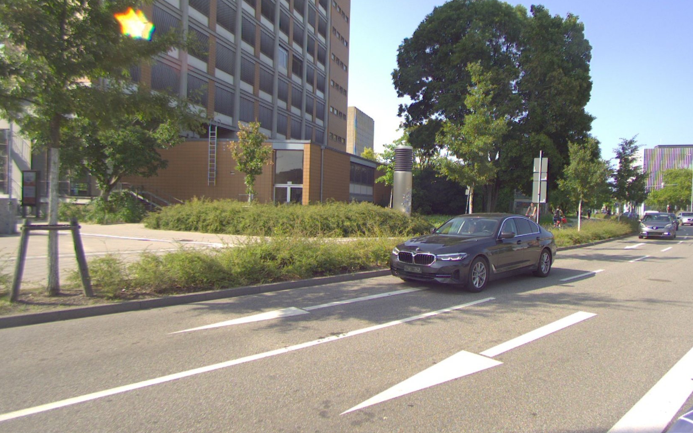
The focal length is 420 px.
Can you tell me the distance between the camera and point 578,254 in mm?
14575

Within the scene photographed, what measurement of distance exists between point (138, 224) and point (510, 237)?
18.3 metres

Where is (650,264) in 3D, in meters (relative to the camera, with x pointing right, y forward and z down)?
(8.96, 12.15, 1.35)

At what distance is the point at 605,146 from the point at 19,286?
124 feet

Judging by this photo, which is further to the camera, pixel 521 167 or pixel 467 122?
pixel 521 167

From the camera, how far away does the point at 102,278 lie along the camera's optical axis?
690 cm

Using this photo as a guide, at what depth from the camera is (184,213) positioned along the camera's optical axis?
19.3 m

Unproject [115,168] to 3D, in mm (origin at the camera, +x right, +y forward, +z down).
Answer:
(-13471, 24724, -2732)

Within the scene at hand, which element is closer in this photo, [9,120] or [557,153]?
[9,120]

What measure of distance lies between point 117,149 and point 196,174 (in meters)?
5.70

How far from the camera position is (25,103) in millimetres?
6702

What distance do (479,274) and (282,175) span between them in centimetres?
2143

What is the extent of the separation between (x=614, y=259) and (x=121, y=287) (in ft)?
45.7

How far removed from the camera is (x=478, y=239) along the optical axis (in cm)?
820

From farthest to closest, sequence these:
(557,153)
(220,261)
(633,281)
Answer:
(557,153) → (633,281) → (220,261)

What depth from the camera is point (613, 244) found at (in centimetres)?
1941

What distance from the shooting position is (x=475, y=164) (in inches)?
554

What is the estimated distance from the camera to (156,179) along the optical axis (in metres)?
28.4

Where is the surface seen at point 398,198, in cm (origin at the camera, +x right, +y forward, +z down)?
(261, 2080, -88)

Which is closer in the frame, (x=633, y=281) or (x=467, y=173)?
(x=633, y=281)

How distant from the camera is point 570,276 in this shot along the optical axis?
9.58 m

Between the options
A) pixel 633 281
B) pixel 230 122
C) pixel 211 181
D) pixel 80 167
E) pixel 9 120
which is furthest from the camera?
pixel 230 122

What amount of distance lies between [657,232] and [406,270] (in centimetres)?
2407
